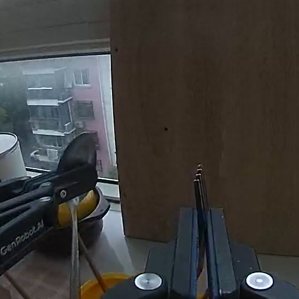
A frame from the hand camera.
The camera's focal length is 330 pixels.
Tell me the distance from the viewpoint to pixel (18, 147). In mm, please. 669 mm
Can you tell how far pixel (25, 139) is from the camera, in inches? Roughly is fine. 32 in
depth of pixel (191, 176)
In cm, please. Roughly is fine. 52 cm
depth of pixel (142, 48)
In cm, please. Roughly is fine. 48 cm
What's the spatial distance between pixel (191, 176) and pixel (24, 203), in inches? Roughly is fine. 14 in
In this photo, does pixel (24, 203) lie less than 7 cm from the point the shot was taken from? No
